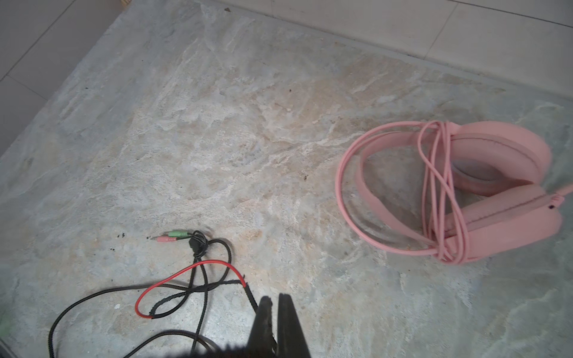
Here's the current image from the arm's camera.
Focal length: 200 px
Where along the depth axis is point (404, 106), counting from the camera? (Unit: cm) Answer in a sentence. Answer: That's 34.6 centimeters.
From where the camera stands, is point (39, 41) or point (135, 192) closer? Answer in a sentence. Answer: The closer one is point (135, 192).
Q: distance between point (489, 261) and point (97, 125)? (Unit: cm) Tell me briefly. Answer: Approximately 70.4 centimeters.
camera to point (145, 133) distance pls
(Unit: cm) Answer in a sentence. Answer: Its depth is about 39.4 centimeters.
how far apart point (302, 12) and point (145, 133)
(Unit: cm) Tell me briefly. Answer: About 39.9 centimeters, straight-line.
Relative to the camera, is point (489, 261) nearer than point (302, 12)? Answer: yep
